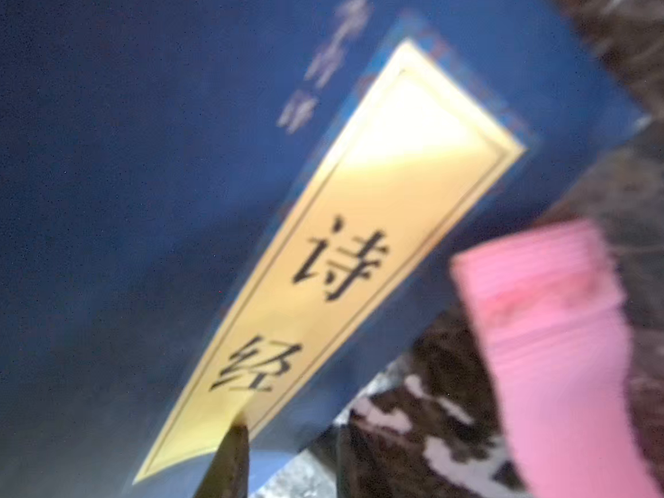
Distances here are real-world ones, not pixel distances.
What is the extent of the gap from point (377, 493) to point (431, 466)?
25 mm

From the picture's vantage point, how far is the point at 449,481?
92 millimetres

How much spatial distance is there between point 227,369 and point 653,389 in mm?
75

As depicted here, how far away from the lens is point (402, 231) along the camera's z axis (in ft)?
0.22

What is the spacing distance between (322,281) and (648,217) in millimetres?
55

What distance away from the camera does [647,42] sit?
0.07 metres

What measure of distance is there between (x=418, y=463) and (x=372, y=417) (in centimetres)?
1.3

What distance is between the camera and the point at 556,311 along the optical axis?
68 mm

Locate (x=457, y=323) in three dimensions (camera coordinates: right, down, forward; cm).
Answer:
(2.5, 1.4, 8.5)

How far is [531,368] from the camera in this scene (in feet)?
0.22

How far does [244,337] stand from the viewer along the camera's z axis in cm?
7.0

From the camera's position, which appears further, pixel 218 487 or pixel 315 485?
pixel 315 485

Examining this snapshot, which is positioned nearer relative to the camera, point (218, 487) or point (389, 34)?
point (389, 34)

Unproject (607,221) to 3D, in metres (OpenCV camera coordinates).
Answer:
(0.047, -0.005, 0.073)

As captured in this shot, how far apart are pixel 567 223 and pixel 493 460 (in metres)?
0.05

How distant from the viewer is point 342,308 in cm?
7.5

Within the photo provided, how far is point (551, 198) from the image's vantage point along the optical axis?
0.07 metres

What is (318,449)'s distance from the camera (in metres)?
0.10

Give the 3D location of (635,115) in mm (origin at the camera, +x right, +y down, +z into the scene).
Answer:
(49, -21, 68)

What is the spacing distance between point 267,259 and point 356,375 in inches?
1.68

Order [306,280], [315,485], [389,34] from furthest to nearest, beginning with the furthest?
[315,485], [306,280], [389,34]

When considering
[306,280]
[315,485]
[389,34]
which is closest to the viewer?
[389,34]

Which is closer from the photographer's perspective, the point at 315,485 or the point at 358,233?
the point at 358,233
